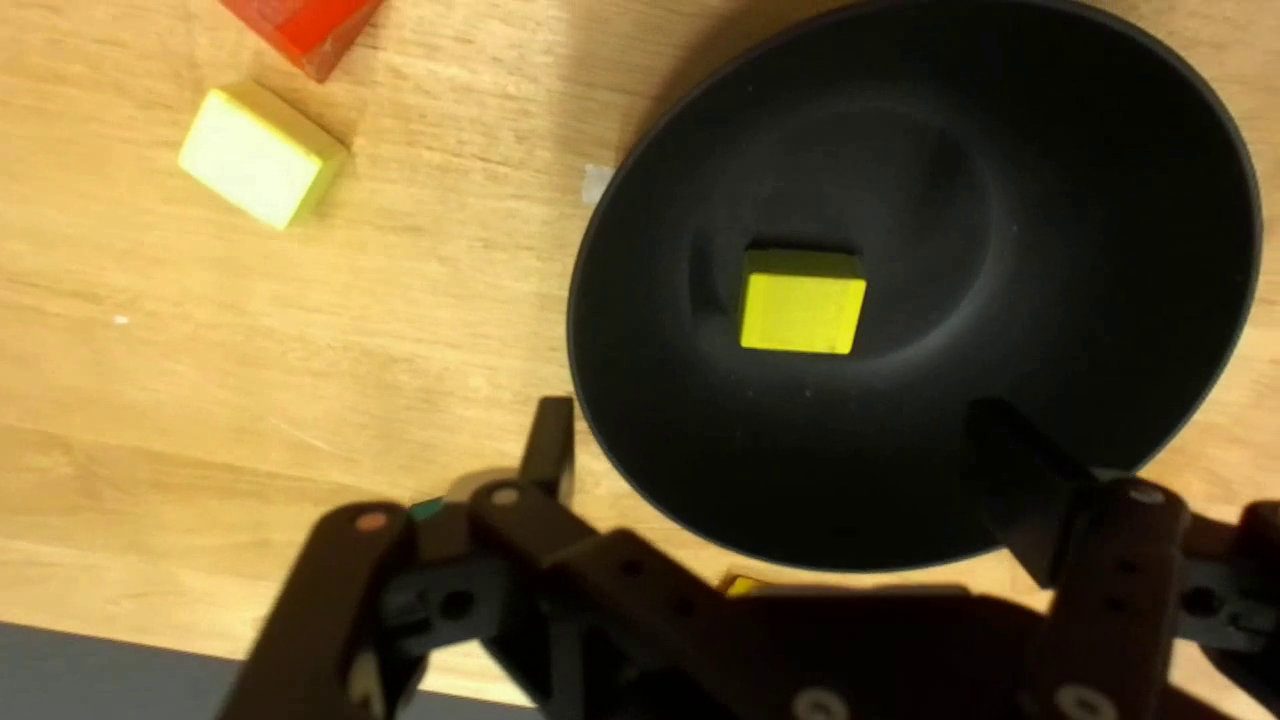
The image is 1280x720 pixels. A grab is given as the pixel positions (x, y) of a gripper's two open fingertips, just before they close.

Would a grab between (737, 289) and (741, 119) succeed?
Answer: No

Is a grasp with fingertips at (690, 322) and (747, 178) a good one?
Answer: No

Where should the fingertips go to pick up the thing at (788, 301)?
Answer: [[770, 369], [780, 190]]

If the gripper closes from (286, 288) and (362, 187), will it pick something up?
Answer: No

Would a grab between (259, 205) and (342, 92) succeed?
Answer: Yes

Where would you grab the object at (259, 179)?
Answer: [[179, 104], [385, 163]]

